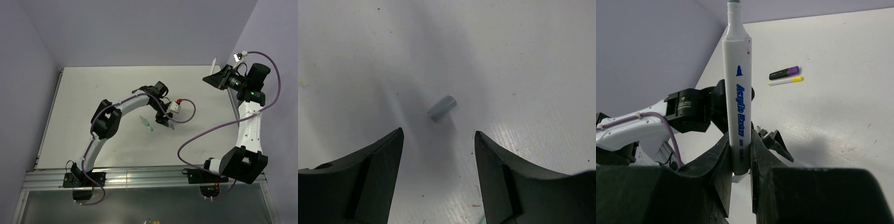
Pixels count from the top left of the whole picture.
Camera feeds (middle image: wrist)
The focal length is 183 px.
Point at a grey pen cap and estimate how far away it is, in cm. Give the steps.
Location: (442, 108)
Opposite edges: (431, 117), (453, 98)
Apparent span = sqrt((453 - 431)^2 + (117 - 98)^2) = 29 px
Physical span ≈ 3.2 cm
Distance from the camera = focal length * physical span / apparent span = 183 * 3.2 / 29 = 20.2 cm
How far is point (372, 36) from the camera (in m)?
0.193
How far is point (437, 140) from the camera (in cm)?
19.3
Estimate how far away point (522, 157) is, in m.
0.197
